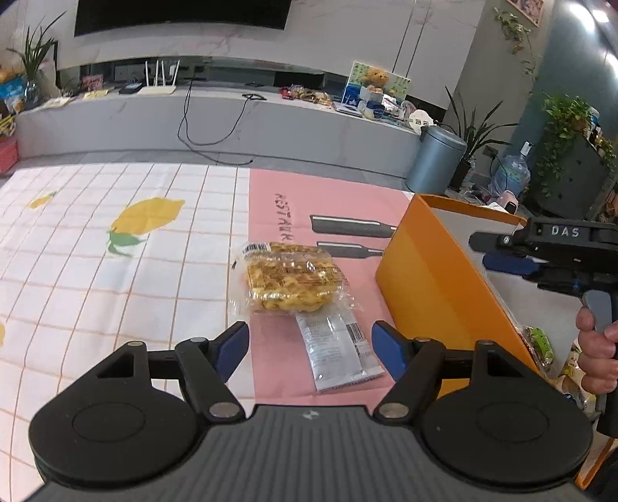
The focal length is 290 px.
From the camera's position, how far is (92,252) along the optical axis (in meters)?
0.256

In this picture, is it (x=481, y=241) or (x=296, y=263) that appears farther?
(x=296, y=263)

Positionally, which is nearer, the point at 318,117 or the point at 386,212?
the point at 386,212

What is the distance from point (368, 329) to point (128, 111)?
1465mm

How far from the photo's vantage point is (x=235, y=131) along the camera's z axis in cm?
128.9

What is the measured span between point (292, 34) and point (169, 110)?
0.749 meters

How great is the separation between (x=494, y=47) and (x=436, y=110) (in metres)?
0.715

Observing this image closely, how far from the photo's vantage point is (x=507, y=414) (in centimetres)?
4.9

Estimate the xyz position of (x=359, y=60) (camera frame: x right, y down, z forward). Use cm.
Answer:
(28.1, -112.6, 132.3)

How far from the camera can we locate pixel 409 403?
6.1cm

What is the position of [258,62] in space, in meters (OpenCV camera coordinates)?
(-0.277, -1.070, 1.281)

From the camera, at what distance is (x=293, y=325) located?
26.0 cm

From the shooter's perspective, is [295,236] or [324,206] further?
[324,206]

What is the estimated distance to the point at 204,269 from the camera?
0.282 meters

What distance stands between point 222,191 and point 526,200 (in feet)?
9.228

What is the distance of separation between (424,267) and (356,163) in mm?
1403

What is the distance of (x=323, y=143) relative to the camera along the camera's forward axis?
1.416 meters

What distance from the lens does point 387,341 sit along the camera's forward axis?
0.115m

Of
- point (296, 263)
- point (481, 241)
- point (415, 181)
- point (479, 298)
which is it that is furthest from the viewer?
point (415, 181)

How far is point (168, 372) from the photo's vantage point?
85 millimetres

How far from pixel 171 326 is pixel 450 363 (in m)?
0.221

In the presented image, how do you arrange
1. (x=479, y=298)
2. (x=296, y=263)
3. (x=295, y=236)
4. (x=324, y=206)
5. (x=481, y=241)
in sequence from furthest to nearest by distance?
(x=324, y=206), (x=295, y=236), (x=296, y=263), (x=481, y=241), (x=479, y=298)

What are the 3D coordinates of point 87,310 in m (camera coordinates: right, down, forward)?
(-0.208, 0.048, 0.208)
